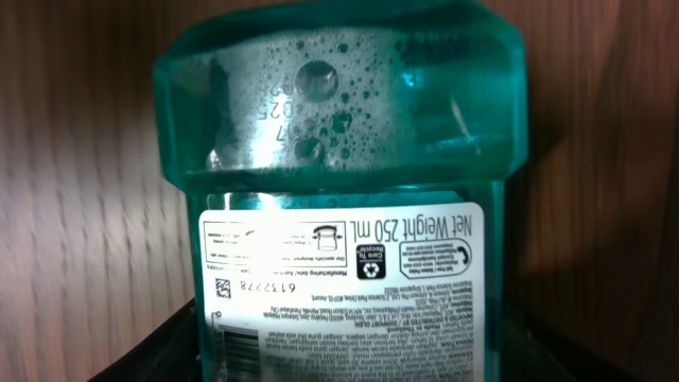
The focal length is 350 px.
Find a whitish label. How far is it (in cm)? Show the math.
Location: (345, 287)
Edge pixels: (205, 296), (484, 292)
Size in the image = sqrt((484 - 205)^2 + (296 - 292)^2) = 279 px
Physical size ≈ 5.1 cm
Distance = focal length * physical size / size in the image = 350 * 5.1 / 279 = 6.4 cm
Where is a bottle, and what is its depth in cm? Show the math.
Location: (341, 105)
Edge pixels: (184, 191), (503, 191)
Size in the image = 503 - 184 = 319 px
Physical size ≈ 5.9 cm
Distance = focal length * physical size / size in the image = 350 * 5.9 / 319 = 6.5 cm
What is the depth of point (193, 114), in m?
0.064
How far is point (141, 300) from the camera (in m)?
0.106
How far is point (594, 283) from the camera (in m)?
0.090
